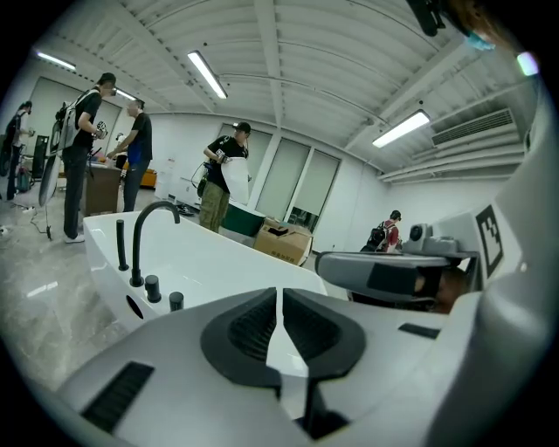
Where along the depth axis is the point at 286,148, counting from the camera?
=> roughly 10.9 feet
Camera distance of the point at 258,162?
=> roughly 11.1 feet
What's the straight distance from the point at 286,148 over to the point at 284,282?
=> roughly 11.3 feet
